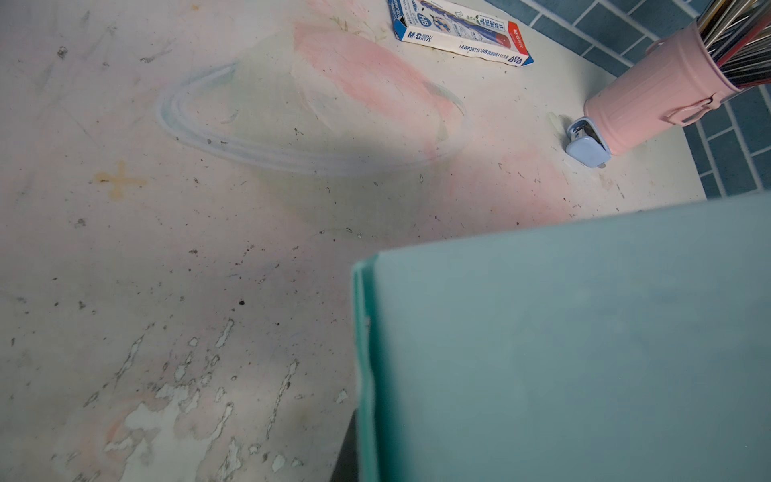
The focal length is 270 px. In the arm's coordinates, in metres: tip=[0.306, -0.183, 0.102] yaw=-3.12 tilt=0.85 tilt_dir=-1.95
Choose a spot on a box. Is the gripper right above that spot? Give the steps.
Box: pixel (437, 24)
Going straight down, the gripper lands at: (313, 388)
Error right in the image: about 0.107 m
Error up in the image: about 0.338 m
Image right, in the arm's axes = (cos(yaw), sin(yaw)) = (cos(-3.12), sin(-3.12)) = (-1.000, -0.022)
Image up, in the arm's axes = (-sin(yaw), cos(yaw)) = (0.022, -1.000)
Move = error right * image right + error up * image up = 0.107 * (-1.000, -0.022) + 0.338 * (0.022, -1.000) = (-0.100, -0.340) m
Target = tip + move = (0.306, -0.183) + (-0.100, -0.340) = (0.206, -0.523) m
Distance to move = sqrt((-0.100)^2 + (-0.340)^2) = 0.354 m
Lined up (within 0.02 m)? 0.354 >= 0.02, so no
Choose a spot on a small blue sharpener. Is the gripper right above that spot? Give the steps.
Small blue sharpener: pixel (587, 149)
Going straight down, the gripper lands at: (313, 388)
Error right in the image: about 0.323 m
Error up in the image: about 0.248 m
Image right, in the arm's axes = (cos(yaw), sin(yaw)) = (cos(-3.12), sin(-3.12)) = (-1.000, -0.022)
Image up, in the arm's axes = (-sin(yaw), cos(yaw)) = (0.022, -1.000)
Move = error right * image right + error up * image up = 0.323 * (-1.000, -0.022) + 0.248 * (0.022, -1.000) = (-0.318, -0.255) m
Target = tip + move = (0.306, -0.183) + (-0.318, -0.255) = (-0.012, -0.438) m
Distance to move = sqrt((-0.318)^2 + (-0.255)^2) = 0.408 m
Lined up (within 0.02 m)? 0.408 >= 0.02, so no
